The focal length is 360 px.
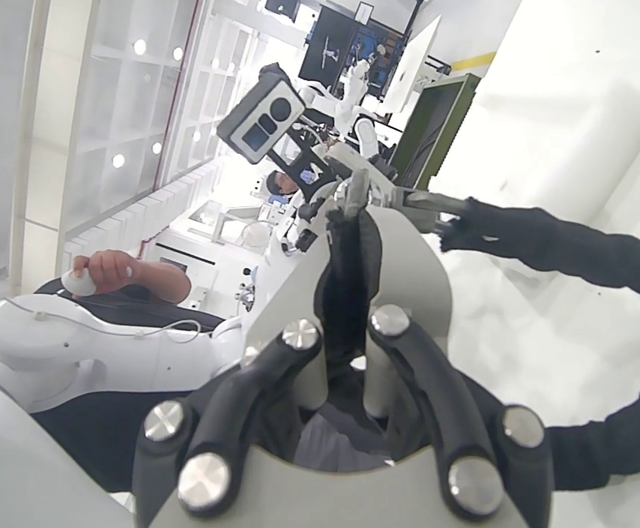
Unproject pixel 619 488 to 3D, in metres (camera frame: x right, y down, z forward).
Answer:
(0.170, 0.129, 0.190)

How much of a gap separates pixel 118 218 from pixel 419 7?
5.006 metres

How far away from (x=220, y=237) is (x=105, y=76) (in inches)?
103.36

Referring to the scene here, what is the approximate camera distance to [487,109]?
0.453 meters

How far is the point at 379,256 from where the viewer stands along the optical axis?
103 mm

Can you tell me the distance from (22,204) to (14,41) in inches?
63.45

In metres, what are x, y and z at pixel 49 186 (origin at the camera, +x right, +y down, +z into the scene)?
(-2.873, -0.820, 3.853)

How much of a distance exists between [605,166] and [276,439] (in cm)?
29.7

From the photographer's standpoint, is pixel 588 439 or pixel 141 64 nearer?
pixel 588 439

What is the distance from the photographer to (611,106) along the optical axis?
0.227m

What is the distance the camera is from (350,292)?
4.47 inches

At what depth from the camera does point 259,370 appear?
0.271ft

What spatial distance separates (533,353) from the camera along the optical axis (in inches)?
11.41

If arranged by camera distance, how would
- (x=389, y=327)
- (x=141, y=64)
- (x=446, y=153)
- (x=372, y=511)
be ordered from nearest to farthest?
1. (x=372, y=511)
2. (x=389, y=327)
3. (x=446, y=153)
4. (x=141, y=64)

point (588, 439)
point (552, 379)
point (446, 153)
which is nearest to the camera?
point (588, 439)

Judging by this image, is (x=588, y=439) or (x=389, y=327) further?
(x=588, y=439)

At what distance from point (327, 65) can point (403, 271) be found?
4.699 meters

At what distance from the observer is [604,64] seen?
11.61 inches

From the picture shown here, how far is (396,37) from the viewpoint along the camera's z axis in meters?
4.200

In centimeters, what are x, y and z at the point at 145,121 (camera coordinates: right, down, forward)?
(-256.2, -207.5, 524.9)

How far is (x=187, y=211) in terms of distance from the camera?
595.6 centimetres

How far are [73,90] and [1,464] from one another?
14.144 feet
